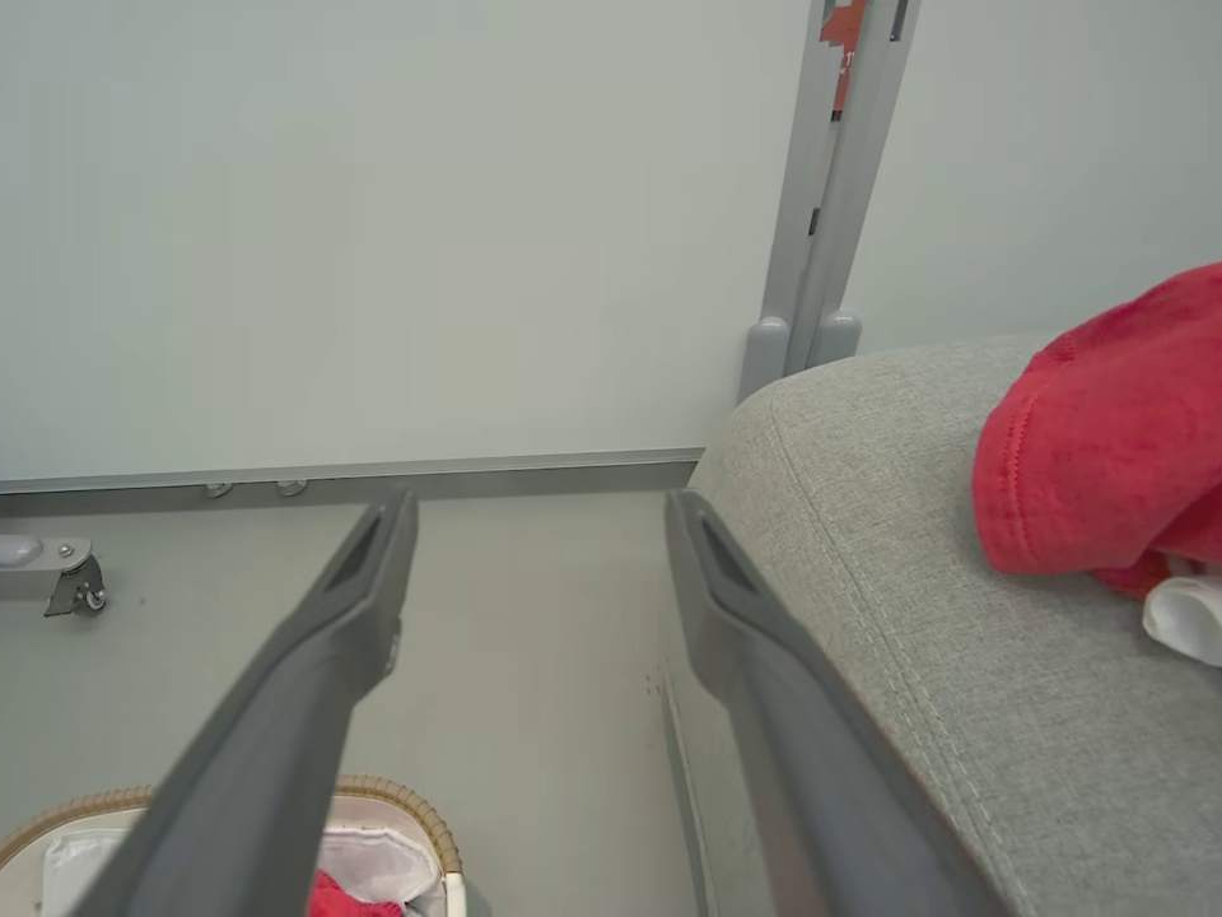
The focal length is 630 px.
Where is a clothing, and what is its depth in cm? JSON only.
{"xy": [1155, 450], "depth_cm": 17.0}
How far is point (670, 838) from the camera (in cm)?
50.3
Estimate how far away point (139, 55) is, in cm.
49.5
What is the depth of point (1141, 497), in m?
0.172
